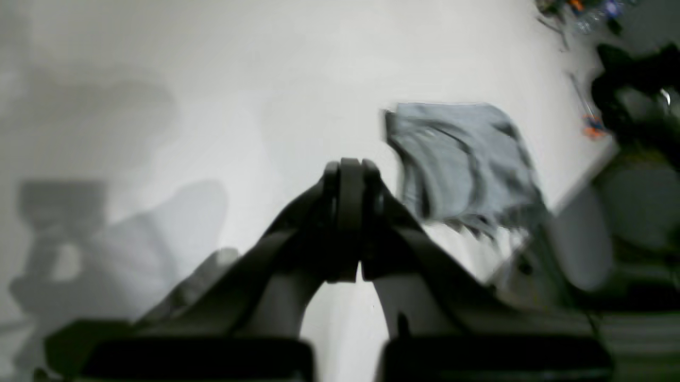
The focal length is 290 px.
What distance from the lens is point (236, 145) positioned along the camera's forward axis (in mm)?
262

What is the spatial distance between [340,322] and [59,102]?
11.30 inches

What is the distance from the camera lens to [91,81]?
0.687ft

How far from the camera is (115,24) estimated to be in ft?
0.743

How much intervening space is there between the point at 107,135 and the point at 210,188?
7.9cm

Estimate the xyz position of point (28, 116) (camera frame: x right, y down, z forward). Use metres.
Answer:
(-0.212, -0.052, 0.189)

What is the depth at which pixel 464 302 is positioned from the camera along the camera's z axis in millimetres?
58

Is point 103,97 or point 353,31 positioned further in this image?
point 353,31

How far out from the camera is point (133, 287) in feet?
0.669

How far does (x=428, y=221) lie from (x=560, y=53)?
0.728 m

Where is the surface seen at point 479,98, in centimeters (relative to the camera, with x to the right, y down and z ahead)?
(23.1, -16.4, 49.5)

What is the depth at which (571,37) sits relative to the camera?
0.834 m

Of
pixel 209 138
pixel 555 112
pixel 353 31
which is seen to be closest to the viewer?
pixel 209 138

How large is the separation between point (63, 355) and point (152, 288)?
0.059m

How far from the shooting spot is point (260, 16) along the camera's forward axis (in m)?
0.301

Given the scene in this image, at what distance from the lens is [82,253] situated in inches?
7.54

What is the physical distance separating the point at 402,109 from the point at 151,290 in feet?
1.106

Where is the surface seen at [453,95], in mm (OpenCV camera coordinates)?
(170, -156, 455)

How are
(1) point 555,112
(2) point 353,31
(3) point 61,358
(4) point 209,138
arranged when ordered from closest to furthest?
(3) point 61,358, (4) point 209,138, (2) point 353,31, (1) point 555,112

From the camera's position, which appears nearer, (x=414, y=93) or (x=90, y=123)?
(x=90, y=123)

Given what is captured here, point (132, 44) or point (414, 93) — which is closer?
point (132, 44)

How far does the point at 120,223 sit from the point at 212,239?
0.206ft

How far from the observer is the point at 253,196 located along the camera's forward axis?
261 mm
